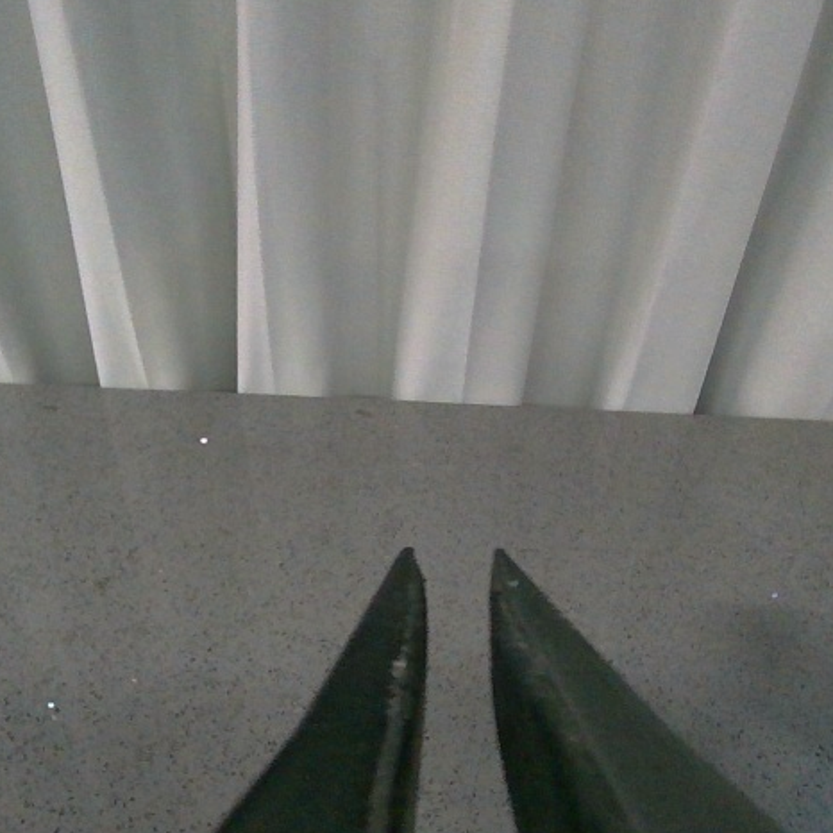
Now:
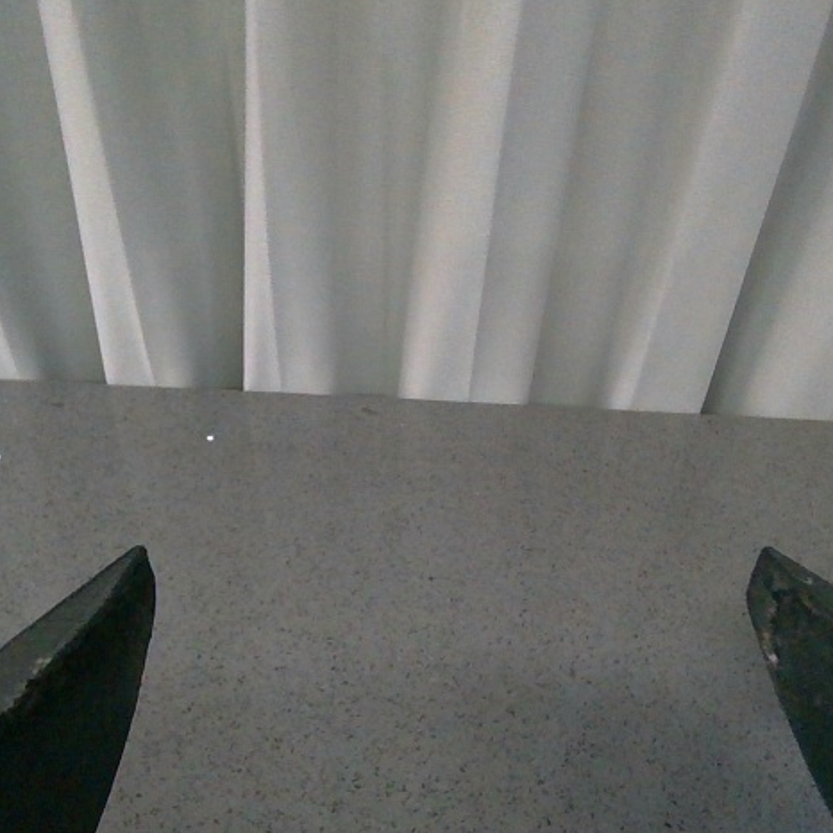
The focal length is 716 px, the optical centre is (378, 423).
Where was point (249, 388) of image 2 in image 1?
[243, 391]
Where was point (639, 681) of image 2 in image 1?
[632, 682]
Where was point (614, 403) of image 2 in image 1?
[607, 403]
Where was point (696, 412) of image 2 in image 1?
[689, 412]
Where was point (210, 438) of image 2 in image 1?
[203, 441]
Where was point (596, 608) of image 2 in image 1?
[589, 609]
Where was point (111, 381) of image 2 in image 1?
[105, 384]
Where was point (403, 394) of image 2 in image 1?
[397, 395]
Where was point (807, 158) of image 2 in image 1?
[797, 158]
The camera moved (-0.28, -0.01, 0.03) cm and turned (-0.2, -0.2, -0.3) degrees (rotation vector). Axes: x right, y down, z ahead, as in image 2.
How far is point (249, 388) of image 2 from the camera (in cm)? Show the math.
Same point in image 1: (243, 391)
Lens distortion: small
Without the rotation = (243, 391) rotated by (0.2, 0.2, 0.3) degrees = (246, 388)
Parallax in x = 246 − 249 = -3 px, too small to triangulate
Depth ≈ 69.2 cm
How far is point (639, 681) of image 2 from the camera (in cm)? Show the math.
Same point in image 1: (632, 682)
Lens distortion: small
Without the rotation = (632, 682) rotated by (0.2, 0.2, 0.3) degrees = (633, 681)
Parallax in x = 633 − 639 = -6 px, too small to triangulate
Depth ≈ 40.9 cm
